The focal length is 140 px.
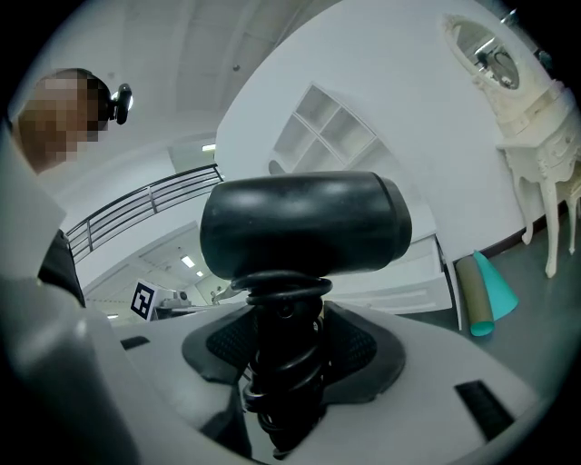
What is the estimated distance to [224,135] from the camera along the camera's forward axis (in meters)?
2.122

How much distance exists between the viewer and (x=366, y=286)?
25.83 inches

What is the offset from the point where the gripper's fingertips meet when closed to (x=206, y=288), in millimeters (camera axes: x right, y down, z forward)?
(-3480, 2228, 4695)

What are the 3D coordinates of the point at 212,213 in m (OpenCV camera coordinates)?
(-0.049, -0.011, 0.077)

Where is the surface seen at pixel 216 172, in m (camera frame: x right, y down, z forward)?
(-1.844, -1.468, 2.922)

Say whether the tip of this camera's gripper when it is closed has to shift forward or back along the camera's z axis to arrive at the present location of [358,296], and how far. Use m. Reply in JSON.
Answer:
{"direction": "forward", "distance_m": 0.406}

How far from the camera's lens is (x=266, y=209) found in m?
0.079

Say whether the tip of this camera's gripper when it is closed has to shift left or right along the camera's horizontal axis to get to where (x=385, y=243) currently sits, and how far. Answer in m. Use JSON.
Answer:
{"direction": "right", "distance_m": 0.066}

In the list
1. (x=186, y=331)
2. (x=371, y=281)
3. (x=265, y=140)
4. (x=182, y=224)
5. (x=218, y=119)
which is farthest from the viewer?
(x=218, y=119)

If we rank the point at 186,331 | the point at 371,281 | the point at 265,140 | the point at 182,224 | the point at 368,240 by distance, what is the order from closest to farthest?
the point at 186,331
the point at 368,240
the point at 371,281
the point at 265,140
the point at 182,224

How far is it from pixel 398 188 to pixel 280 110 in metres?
1.370

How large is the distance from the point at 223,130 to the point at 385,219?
10.035 ft

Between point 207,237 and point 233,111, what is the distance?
2.645m

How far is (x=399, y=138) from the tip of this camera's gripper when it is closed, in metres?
1.077

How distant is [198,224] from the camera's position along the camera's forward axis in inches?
87.86

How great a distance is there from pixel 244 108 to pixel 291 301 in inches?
93.51

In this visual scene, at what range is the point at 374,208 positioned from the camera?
0.076 metres

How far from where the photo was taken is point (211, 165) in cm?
292.7

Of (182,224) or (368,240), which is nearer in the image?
(368,240)

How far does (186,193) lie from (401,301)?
3407 mm

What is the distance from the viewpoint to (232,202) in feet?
0.262

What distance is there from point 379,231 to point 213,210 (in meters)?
0.103

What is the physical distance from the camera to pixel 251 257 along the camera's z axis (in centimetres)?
8.1

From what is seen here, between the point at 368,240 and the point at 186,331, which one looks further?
the point at 368,240

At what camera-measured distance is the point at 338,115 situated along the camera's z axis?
77.8 cm

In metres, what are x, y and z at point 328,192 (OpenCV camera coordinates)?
(0.022, -0.024, 0.080)

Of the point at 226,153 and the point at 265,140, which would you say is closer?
the point at 265,140
